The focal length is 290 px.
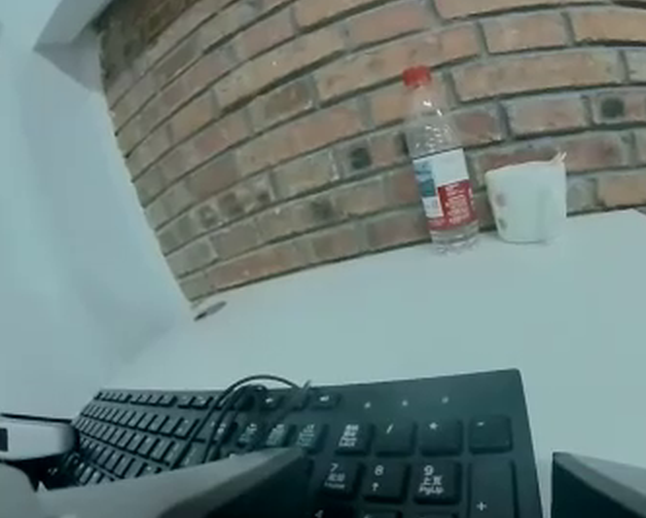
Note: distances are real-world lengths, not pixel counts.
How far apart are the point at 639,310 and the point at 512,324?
97 millimetres

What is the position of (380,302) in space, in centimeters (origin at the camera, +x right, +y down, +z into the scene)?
(5.8, 4.5, 30.2)

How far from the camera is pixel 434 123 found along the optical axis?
309 millimetres

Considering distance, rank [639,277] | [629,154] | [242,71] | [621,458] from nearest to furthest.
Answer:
[621,458]
[639,277]
[629,154]
[242,71]

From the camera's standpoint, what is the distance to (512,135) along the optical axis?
0.336 meters

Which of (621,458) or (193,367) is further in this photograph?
(193,367)

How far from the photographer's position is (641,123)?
0.244 metres

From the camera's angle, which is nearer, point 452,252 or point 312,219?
point 452,252

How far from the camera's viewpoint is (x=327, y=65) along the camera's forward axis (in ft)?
1.360

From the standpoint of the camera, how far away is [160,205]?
0.641 metres

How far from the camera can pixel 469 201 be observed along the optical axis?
321 millimetres

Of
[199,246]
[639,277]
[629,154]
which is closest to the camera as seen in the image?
[639,277]

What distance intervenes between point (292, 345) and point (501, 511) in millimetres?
248

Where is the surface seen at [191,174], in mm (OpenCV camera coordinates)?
(-251, -161, 578)

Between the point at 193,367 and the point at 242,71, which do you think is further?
the point at 242,71

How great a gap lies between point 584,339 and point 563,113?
1.103 ft

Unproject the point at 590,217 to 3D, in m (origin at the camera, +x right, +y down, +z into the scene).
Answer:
(0.359, -0.077, 0.303)

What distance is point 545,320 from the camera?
0.542 ft

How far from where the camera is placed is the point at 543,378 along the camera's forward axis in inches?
4.83

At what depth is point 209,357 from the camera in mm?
354

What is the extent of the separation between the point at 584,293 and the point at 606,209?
9.99 inches

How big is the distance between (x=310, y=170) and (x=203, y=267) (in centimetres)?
32.6

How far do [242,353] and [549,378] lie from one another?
29.8 centimetres
